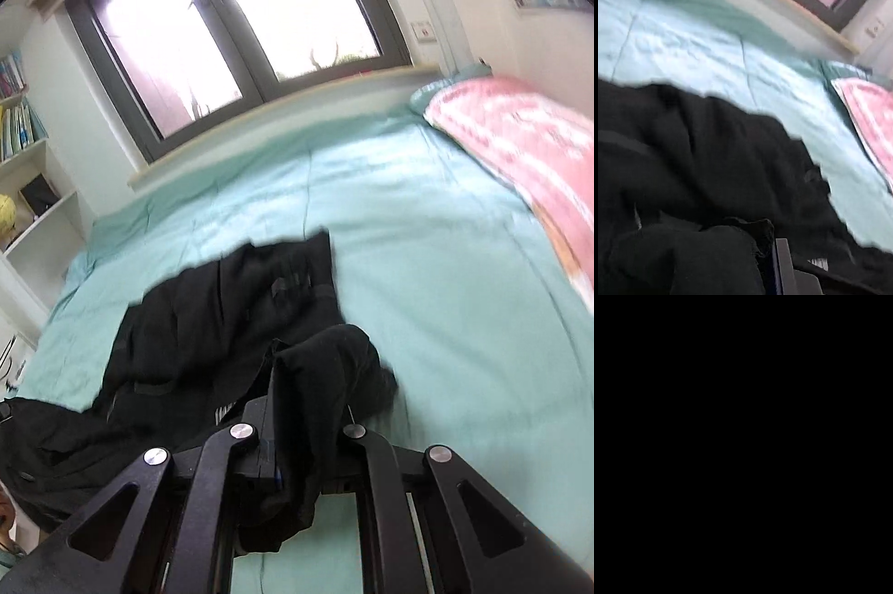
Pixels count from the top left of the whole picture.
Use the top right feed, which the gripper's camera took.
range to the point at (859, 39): 127 cm
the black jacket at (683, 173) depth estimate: 34 cm
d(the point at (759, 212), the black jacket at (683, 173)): 10 cm
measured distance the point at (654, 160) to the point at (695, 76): 39 cm
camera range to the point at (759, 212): 35 cm
